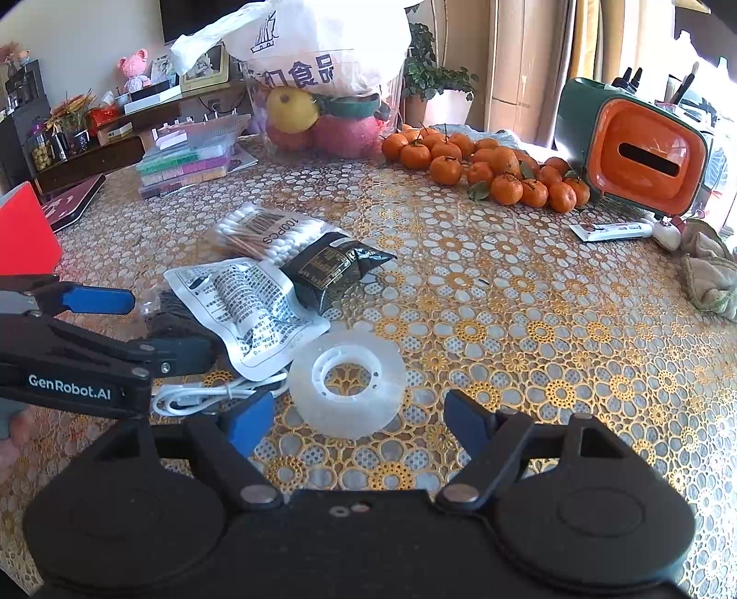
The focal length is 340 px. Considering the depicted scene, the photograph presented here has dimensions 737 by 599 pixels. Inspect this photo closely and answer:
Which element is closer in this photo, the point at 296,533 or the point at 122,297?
the point at 296,533

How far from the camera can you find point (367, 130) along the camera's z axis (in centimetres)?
37.3

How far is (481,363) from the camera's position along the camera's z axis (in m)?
0.188

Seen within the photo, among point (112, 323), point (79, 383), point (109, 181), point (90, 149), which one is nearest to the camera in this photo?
point (79, 383)

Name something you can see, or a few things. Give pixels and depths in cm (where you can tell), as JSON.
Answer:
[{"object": "gold floral tablecloth", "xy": [529, 322], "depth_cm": 20.9}, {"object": "black foil sachet", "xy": [330, 272], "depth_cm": 20.8}, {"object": "coiled white USB cable", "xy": [216, 396]}, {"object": "green-and-orange box", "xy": [635, 152], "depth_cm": 27.2}, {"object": "clear tape roll", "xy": [348, 384]}]

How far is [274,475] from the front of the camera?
146 mm

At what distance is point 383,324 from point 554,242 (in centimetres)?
19.1

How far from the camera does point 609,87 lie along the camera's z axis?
0.248m

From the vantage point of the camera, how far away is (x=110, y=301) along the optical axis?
19.0 cm

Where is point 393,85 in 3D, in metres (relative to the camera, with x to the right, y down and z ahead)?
(0.038, -0.280, 0.351)

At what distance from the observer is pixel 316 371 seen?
6.84 inches

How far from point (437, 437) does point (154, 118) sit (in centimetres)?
207.7

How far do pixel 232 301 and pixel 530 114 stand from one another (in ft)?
4.947

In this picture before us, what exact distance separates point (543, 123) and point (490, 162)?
117.6cm

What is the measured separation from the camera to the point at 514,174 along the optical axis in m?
0.313

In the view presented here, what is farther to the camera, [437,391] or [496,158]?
[496,158]

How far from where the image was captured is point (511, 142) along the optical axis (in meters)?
0.448

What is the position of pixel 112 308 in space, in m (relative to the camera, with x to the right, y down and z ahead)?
(-0.173, -0.005, 0.192)
